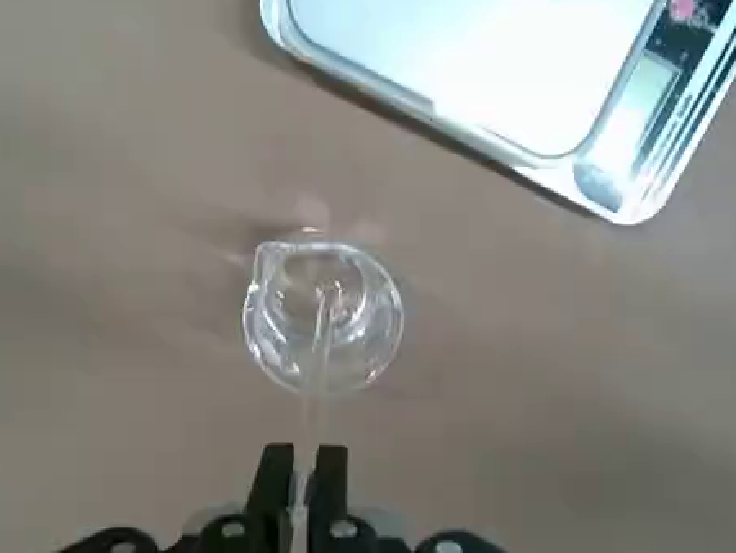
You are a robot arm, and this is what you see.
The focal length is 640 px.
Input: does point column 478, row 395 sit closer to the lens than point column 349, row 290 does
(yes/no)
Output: no
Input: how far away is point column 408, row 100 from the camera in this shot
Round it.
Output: approx. 26 cm
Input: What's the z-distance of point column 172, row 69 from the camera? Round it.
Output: approx. 27 cm
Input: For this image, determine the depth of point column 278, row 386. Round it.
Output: approx. 31 cm
